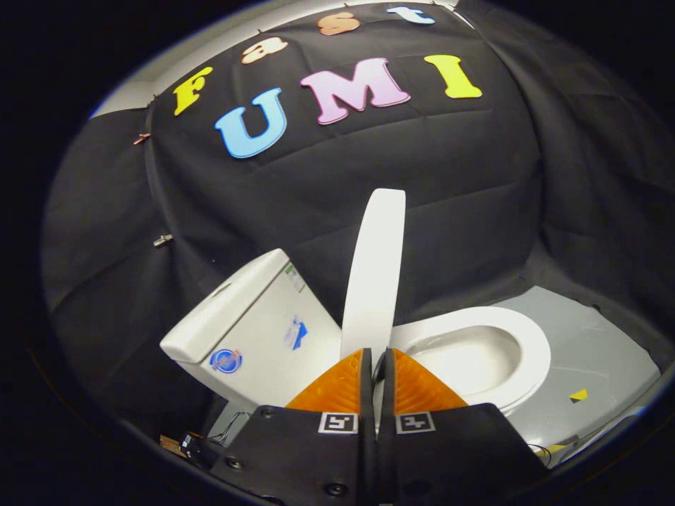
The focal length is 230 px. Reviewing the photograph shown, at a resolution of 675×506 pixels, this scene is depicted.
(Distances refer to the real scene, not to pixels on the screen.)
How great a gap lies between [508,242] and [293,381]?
90.6 cm

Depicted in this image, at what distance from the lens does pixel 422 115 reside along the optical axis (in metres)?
0.628

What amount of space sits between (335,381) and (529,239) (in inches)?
39.25

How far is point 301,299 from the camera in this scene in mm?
501

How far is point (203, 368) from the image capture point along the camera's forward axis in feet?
0.765

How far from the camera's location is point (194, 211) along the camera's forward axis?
90.8 centimetres

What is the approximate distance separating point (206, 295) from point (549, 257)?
163.8cm

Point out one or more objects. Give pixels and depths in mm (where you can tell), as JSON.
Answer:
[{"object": "seat", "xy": [485, 344]}, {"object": "pale grey floor", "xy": [591, 351]}, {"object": "tank", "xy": [253, 330], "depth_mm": 340}]

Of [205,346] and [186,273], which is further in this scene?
[186,273]

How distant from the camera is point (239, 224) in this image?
872mm

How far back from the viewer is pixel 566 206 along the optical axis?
1.703 feet

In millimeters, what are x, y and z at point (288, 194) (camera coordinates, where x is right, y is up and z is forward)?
(-182, 241, 800)

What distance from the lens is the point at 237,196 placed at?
0.835 metres

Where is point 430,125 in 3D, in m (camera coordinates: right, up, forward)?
(0.294, 0.514, 0.633)

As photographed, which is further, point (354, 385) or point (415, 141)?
point (415, 141)

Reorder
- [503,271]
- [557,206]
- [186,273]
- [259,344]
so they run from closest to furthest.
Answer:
[259,344] → [557,206] → [503,271] → [186,273]

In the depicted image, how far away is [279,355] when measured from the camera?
0.358 metres

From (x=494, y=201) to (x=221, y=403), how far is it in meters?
1.725
